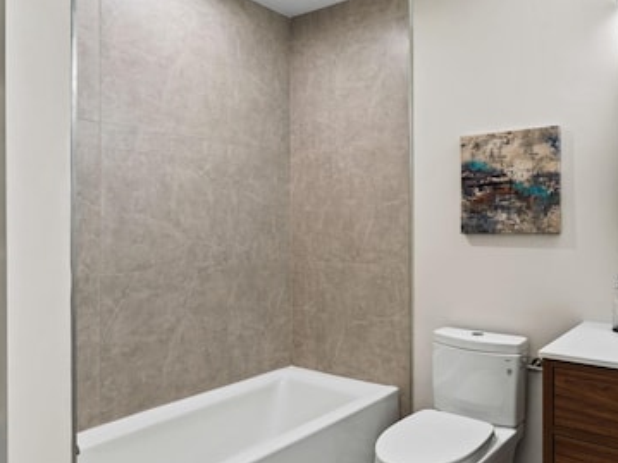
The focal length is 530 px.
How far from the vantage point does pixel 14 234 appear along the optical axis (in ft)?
3.80

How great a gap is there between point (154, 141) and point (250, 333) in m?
1.06

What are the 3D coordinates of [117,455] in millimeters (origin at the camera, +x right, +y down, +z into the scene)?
(-725, 877, 2249)

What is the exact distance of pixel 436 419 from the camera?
6.84 feet

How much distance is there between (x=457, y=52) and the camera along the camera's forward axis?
92.8 inches

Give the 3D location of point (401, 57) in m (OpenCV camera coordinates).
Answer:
(0.46, -0.86, 2.55)

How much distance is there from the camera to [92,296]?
227 cm

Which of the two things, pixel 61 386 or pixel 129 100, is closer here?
pixel 61 386

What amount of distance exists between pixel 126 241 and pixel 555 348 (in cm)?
175

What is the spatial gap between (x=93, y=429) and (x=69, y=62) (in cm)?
161

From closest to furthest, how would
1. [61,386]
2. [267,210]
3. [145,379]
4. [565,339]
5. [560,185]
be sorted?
[61,386] < [565,339] < [560,185] < [145,379] < [267,210]

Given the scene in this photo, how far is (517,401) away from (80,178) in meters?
1.93

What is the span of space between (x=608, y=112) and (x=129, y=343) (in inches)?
85.4

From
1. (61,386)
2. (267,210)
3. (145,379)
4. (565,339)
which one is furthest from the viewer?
(267,210)

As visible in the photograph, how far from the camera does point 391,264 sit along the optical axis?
2605 mm

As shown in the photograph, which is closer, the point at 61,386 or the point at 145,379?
the point at 61,386

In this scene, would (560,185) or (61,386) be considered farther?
(560,185)

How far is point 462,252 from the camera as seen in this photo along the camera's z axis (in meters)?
2.35

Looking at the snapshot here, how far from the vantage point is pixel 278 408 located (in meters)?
2.84

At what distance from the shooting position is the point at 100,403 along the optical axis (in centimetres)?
231

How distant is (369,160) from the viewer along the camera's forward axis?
2684 millimetres

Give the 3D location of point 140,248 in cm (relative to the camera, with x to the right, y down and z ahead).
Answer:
(-69, 7, 242)

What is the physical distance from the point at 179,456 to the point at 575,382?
173 cm
